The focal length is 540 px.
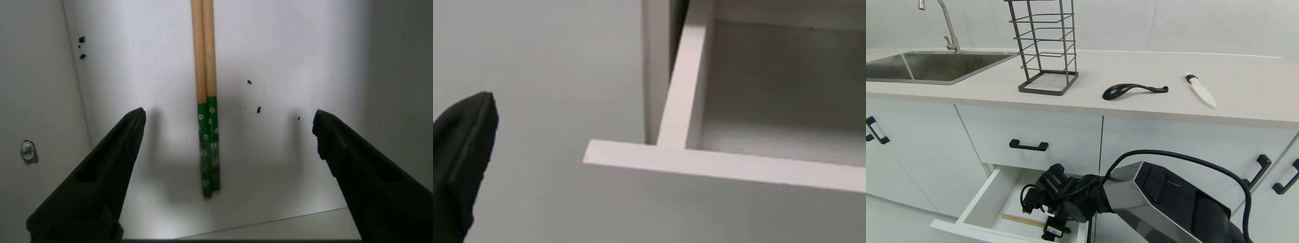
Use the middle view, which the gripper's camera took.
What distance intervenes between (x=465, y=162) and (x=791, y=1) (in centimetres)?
60.6

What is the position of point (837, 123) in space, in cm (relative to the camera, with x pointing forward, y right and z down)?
(55.2, 19.2, 0.2)

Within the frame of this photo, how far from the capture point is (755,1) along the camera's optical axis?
2.185 feet

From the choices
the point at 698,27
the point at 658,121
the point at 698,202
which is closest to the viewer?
the point at 698,202

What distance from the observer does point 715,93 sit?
0.587 metres

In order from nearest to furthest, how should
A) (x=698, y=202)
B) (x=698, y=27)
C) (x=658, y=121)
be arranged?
1. (x=698, y=202)
2. (x=698, y=27)
3. (x=658, y=121)

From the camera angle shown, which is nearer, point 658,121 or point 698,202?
point 698,202

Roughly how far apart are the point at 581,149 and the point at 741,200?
0.910 ft

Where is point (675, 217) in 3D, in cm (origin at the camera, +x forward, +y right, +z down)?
(28.9, 1.4, 5.2)

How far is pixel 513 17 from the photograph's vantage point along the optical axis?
44.8cm

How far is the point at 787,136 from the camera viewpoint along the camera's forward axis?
0.539 m

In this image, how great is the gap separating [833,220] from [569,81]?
0.277m

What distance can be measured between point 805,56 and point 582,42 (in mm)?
298

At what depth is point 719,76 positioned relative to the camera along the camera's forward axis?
60.8cm

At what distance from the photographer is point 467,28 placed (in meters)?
0.462

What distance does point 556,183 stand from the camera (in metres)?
0.563

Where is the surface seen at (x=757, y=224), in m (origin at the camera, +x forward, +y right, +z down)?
(0.284, 0.057, 0.055)

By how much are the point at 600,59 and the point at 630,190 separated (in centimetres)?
20.1

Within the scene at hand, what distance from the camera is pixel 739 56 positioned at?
632mm

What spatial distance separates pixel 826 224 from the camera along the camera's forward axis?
0.903 feet

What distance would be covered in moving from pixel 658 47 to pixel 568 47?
0.250 ft

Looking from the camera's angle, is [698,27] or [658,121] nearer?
[698,27]
